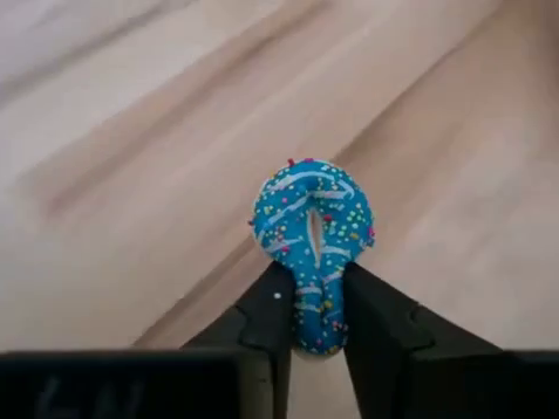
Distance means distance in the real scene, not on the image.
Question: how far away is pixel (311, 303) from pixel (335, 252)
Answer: 1.6 centimeters

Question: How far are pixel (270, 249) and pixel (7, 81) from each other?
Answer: 17.2 centimeters

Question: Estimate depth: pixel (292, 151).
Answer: 16.9 centimeters

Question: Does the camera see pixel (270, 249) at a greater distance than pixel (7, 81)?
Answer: Nope

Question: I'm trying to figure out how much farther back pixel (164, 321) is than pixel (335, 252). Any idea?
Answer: 3.2 centimeters

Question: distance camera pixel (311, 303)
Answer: 9.4 centimeters

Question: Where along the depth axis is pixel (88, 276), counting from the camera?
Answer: 14.0 centimeters

